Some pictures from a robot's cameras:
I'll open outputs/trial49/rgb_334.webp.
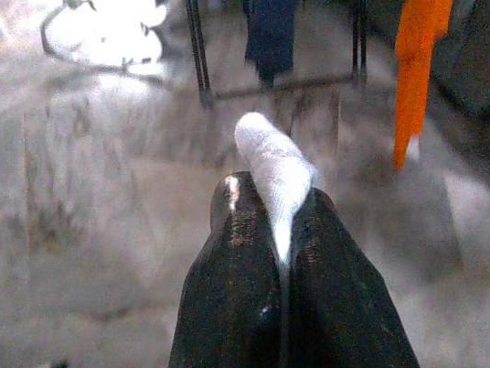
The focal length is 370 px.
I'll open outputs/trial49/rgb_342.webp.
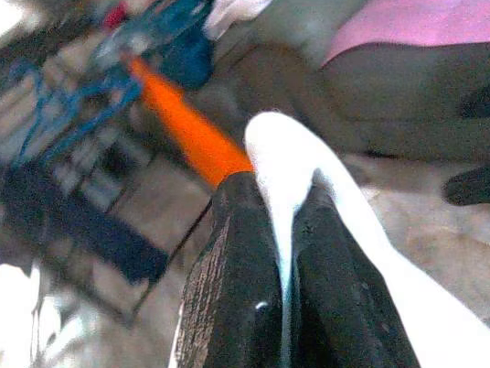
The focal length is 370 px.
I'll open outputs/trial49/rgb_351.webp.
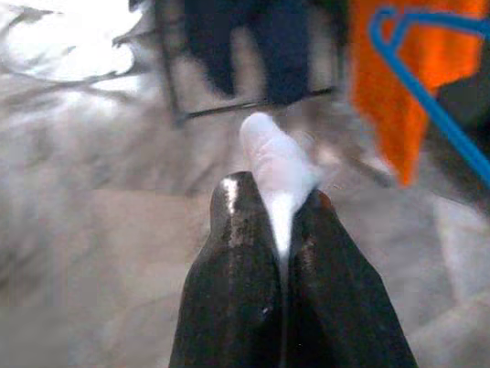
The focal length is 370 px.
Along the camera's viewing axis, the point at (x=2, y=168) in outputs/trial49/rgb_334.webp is 112 cm out.
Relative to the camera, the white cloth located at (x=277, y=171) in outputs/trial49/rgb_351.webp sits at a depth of 8 cm.
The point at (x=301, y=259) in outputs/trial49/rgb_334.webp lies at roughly 6 cm from the camera.
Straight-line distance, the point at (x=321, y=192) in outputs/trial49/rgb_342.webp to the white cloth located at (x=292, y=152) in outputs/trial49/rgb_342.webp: 1 cm.
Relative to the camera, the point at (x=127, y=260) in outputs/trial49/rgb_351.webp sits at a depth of 87 cm.
